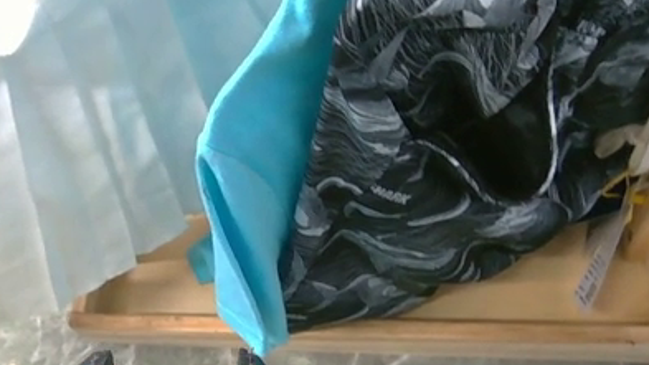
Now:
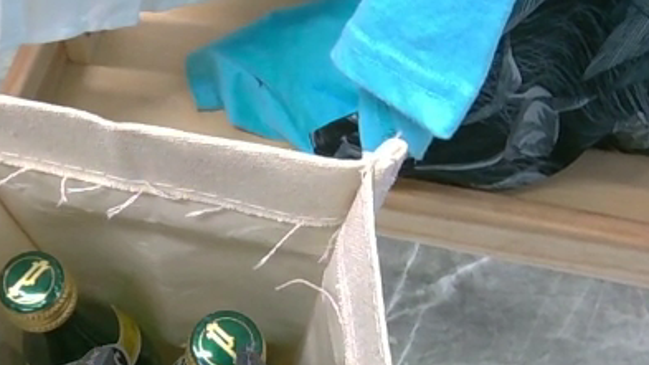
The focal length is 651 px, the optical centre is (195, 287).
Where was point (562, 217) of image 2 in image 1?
[434, 329]
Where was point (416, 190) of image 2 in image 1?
[334, 327]
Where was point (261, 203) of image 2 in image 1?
out of view
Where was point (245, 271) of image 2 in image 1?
out of view
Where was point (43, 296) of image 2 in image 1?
out of view
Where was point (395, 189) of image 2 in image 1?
[320, 329]
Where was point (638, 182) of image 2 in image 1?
[513, 278]
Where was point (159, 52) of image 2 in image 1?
[172, 245]
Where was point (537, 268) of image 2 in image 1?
[443, 357]
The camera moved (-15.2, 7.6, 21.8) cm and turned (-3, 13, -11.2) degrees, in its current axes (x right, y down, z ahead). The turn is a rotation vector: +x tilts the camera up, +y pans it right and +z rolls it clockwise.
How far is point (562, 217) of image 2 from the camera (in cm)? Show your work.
Same point in image 1: (434, 329)
Lens distortion: small
With the camera's turn undone = (434, 329) rotated by (3, -13, 11.2) degrees = (269, 323)
Disparity in x = 269 - 562 = -293 px
Pixels from centre = 269 - 195 = 74 px
Depth = (focal length * move right - pixels from centre * move ahead) / disparity = (651 * (-15.2) - 74 * 21.8) / (-293) = (-9895.2 - 1613.2) / (-293) = -11508.4 / (-293) = 39.3 cm
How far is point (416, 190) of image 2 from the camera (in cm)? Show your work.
Same point in image 1: (334, 327)
Lens distortion: small
With the camera's turn undone = (334, 327) rotated by (3, -13, 11.2) degrees = (178, 304)
Disparity in x = 178 - 416 = -238 px
Pixels from centre = 178 - 195 = -17 px
Depth = (focal length * move right - pixels from centre * move ahead) / disparity = (651 * (-15.2) - (-17) * 21.8) / (-238) = (-9895.2 - (-370.6)) / (-238) = -9524.6 / (-238) = 40.0 cm
